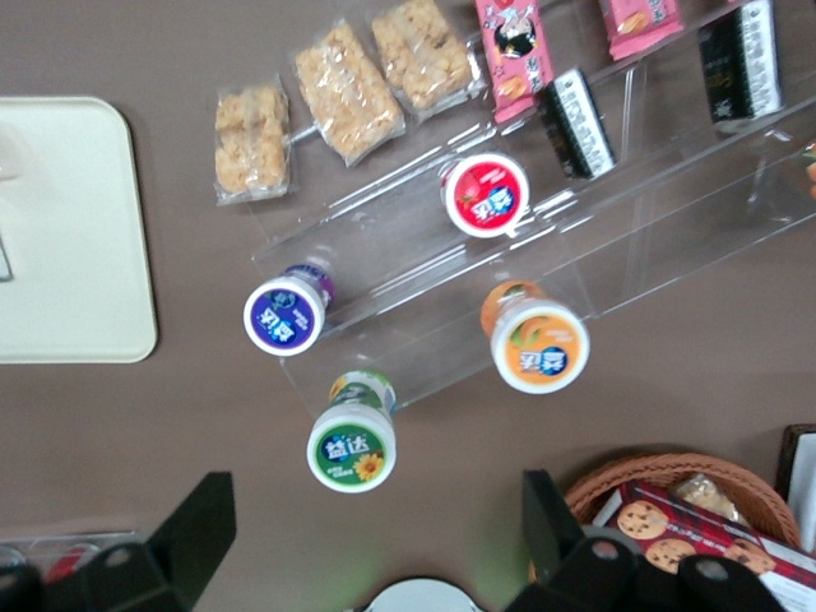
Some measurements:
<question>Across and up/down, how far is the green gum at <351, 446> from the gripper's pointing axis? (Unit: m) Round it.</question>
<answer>Move the gripper 0.03m to the left and 0.05m down.</answer>
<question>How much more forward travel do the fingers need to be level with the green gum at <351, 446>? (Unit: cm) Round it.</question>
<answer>I'd say 14cm.</answer>
